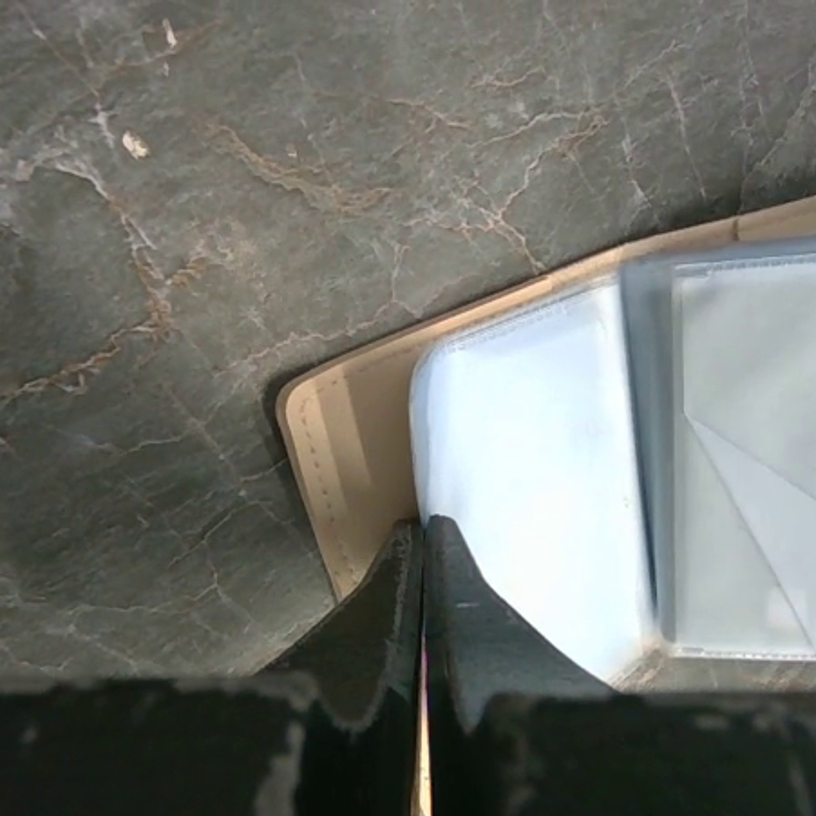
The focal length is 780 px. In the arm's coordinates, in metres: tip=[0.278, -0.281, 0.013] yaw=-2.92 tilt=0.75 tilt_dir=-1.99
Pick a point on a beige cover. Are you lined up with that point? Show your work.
Beige cover: pixel (344, 420)
Where the gripper would land if lowered straight down: (410, 523)
Error right in the picture: about -0.015 m
Error up in the picture: about 0.025 m
Picture right, in the arm's axes = (cos(yaw), sin(yaw)) = (cos(-2.92), sin(-2.92)) = (-0.976, -0.220)
Picture up, in the arm's axes = (-sin(yaw), cos(yaw)) = (0.220, -0.976)
Move = error right * picture right + error up * picture up = -0.015 * (-0.976, -0.220) + 0.025 * (0.220, -0.976) = (0.020, -0.021) m
Goal = tip + move = (0.278, -0.281) + (0.020, -0.021) = (0.298, -0.302) m
Distance to move = sqrt(0.020^2 + (-0.021)^2) = 0.029 m
Lined up (within 0.02 m)? 0.029 >= 0.02, so no
